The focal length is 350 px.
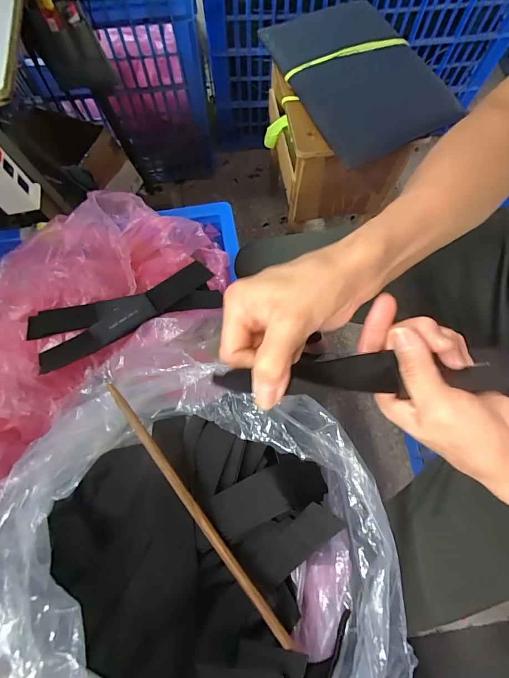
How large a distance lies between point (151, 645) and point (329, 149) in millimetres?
734

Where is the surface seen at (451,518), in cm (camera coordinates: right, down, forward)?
(20.4, 18.6, 36.3)

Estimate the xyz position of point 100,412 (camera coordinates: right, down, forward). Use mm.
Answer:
(-183, 88, 417)

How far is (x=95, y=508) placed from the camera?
406 mm

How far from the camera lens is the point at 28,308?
557 millimetres

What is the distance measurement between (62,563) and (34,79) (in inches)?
37.69

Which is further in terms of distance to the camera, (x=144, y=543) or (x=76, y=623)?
(x=144, y=543)

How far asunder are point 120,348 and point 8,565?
34.8 centimetres

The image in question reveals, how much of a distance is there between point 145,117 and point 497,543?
1.098 metres

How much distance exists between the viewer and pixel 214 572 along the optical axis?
38.6 centimetres

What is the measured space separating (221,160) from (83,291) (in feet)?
2.605

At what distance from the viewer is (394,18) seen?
852 millimetres

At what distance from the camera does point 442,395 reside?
21.3 cm

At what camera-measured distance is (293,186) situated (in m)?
0.748

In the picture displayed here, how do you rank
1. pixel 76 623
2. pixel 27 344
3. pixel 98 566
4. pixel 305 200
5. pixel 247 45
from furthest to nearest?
pixel 247 45
pixel 305 200
pixel 27 344
pixel 98 566
pixel 76 623

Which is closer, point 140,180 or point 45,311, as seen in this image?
point 45,311

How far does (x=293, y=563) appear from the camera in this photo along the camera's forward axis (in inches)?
15.59

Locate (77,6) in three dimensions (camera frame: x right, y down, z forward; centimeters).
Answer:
(-31.5, -59.4, 62.6)

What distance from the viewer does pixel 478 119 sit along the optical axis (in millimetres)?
263

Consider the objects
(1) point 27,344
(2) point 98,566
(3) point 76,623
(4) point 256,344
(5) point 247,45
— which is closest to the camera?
(4) point 256,344

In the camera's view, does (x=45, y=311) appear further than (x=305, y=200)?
No

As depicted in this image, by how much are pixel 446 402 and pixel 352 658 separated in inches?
10.25

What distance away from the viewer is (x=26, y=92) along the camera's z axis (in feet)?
2.632
